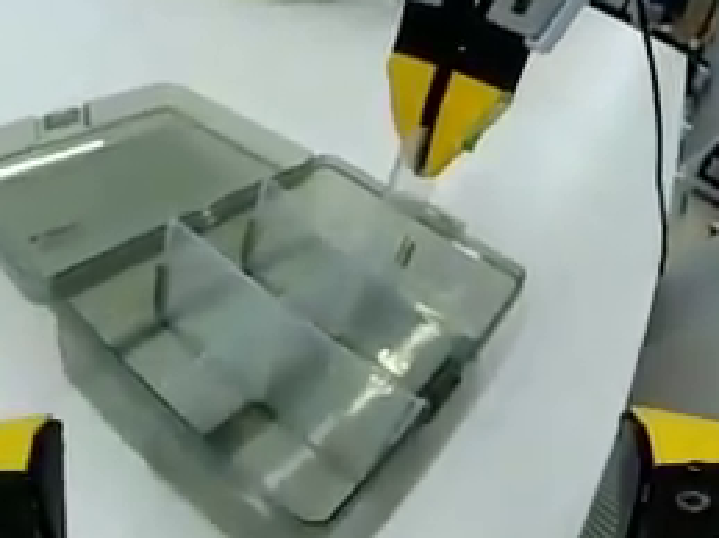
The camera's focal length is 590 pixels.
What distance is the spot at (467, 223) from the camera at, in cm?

36.5 centimeters from the camera.

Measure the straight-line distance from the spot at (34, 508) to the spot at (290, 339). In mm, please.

approx 120 millimeters

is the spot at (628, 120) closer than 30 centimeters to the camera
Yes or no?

No.

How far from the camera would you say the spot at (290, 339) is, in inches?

I'd estimate 7.5 inches.

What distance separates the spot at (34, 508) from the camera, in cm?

Somewhere near 7.5 centimeters.

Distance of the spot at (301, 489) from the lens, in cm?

Estimated at 19.4 centimeters.

